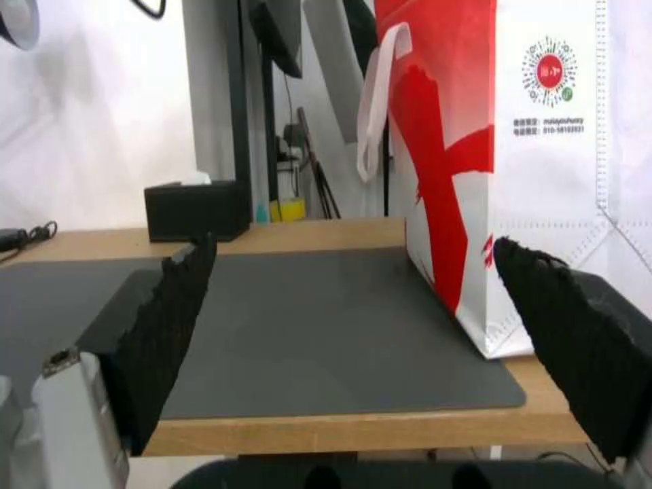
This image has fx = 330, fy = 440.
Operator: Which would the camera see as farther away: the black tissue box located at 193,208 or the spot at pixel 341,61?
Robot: spot at pixel 341,61
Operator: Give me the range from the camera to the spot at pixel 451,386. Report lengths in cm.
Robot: 28.0
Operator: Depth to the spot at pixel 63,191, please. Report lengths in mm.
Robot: 894
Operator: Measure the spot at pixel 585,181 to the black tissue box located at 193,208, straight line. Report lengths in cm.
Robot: 66.8
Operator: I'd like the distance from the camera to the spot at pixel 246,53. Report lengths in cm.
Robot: 103.7
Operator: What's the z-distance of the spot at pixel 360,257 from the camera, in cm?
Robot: 58.6
